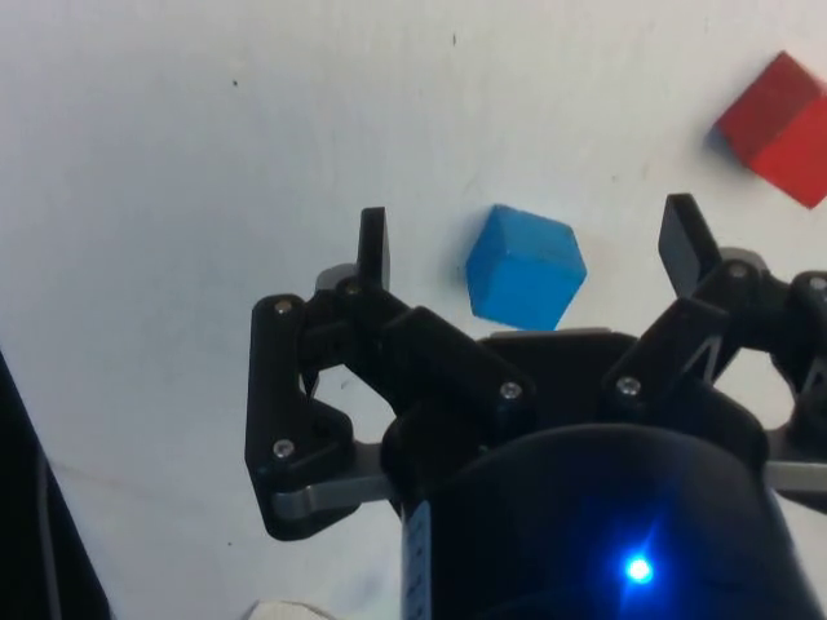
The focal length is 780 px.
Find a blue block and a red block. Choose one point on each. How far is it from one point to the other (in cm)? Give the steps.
Blue block: pixel (523, 268), depth ≈ 42.6 cm
Red block: pixel (782, 127), depth ≈ 38.3 cm
Offset across the image ≈ 13.5 cm
Depth offset = 42.6 − 38.3 = 4.3 cm
Distance = √(offset across the image² + depth offset²) = √(13.5² + 4.3²) = 14.2 cm
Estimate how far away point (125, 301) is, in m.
0.49
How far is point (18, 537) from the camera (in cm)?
61.5
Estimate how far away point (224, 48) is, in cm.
39.3
